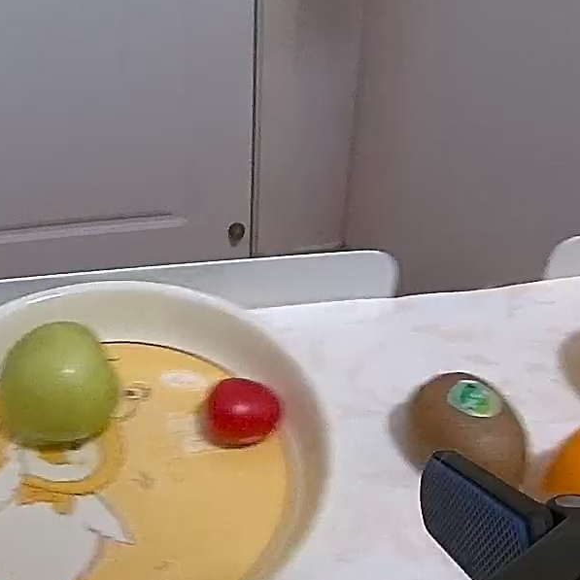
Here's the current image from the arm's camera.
Prompt: To push the small red fruit at (243, 411) away from the kiwi at (468, 427), which side of the small red fruit at (243, 411) does my hand go on, right or left, from the camera's view?
Response: right

Prompt: Drawing a vertical line through the small red fruit at (243, 411), how many of the kiwi at (468, 427) and the small red fruit at (243, 411) lie strictly to its right in the picture: none or one?
Response: one

